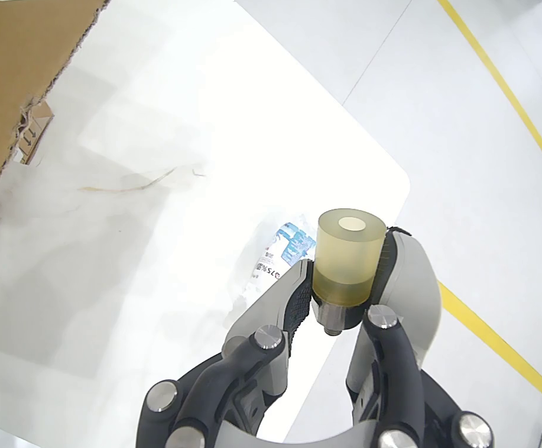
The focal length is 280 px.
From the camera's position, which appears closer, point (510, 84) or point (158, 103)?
point (158, 103)

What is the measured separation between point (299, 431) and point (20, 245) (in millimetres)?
1066

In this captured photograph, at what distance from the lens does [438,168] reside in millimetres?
1465

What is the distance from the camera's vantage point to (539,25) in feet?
6.99

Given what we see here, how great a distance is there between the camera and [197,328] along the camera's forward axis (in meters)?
0.36

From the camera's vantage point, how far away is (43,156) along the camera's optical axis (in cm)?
32.7

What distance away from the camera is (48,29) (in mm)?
153

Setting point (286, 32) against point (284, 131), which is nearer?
point (284, 131)

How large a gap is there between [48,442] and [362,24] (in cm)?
178.6

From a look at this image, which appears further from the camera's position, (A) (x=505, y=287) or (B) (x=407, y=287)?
(A) (x=505, y=287)

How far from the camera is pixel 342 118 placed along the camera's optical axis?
47.1 cm

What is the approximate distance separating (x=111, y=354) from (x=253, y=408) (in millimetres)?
316

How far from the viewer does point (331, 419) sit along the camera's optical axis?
1.03 metres

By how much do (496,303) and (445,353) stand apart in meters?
0.52

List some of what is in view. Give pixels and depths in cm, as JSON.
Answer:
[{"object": "yellowish cylinder", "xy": [347, 236], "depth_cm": 9.7}]

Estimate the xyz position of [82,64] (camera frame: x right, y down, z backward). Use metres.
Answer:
(-0.226, -0.189, -0.351)

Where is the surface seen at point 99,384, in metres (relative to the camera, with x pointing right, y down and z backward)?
(-0.191, 0.181, -0.317)

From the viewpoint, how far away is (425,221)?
1.39 m
